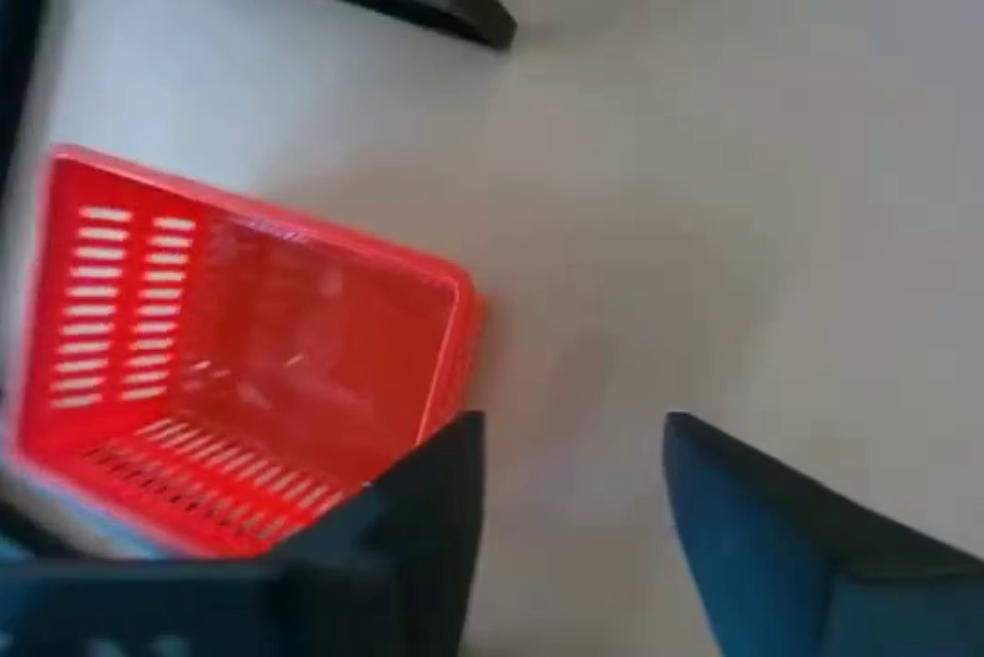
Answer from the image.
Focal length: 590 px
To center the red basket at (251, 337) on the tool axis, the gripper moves 13.0 cm left and 3.5 cm down.
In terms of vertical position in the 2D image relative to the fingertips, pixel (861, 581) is further down.
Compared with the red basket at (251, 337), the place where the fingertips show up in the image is lower.
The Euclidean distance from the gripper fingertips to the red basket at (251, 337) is 19.9 cm.
